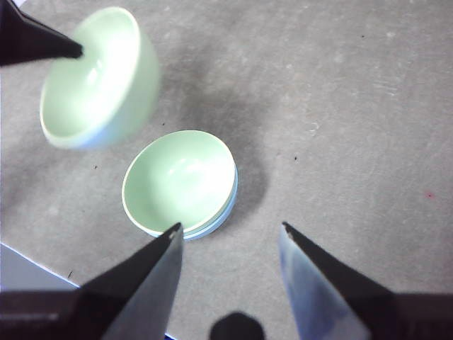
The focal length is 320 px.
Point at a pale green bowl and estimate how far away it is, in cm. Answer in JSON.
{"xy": [100, 95], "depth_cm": 35.5}
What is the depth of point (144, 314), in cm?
8.7
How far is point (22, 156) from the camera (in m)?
0.53
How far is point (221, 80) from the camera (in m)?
0.52
